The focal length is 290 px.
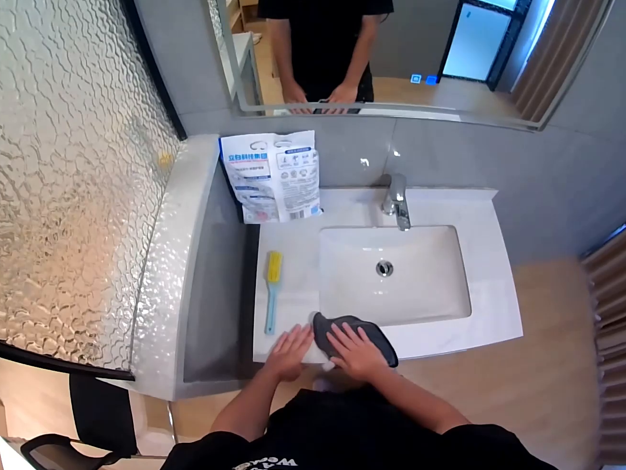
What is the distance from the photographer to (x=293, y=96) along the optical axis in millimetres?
1052

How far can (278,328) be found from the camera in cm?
74.9

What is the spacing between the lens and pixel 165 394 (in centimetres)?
41.1

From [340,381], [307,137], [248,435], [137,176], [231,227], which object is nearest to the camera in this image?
[248,435]

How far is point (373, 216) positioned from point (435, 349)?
0.444 m

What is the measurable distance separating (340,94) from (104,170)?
0.938 m

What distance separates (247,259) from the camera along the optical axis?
3.281 ft

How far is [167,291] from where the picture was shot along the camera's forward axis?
603 millimetres

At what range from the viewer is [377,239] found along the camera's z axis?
36.33 inches

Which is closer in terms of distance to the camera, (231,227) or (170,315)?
(170,315)

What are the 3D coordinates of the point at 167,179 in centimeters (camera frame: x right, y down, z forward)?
(-33.3, -12.2, 60.2)

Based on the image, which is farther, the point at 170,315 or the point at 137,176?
the point at 170,315

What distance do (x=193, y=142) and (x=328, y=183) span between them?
0.411m

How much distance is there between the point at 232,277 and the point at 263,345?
247 millimetres

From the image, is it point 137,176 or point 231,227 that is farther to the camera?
point 231,227

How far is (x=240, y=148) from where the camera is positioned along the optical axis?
693 millimetres

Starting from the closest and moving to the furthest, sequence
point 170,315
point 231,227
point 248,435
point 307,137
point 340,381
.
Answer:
point 248,435 → point 170,315 → point 307,137 → point 231,227 → point 340,381

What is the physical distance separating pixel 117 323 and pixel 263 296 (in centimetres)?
43.4

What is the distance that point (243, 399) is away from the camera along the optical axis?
44.5 centimetres

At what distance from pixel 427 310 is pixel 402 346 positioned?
5.09 inches

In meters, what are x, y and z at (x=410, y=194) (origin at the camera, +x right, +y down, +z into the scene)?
(0.306, -0.124, 0.881)

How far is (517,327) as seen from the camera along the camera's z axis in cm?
70.6

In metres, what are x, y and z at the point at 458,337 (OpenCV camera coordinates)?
(0.409, 0.296, 0.729)
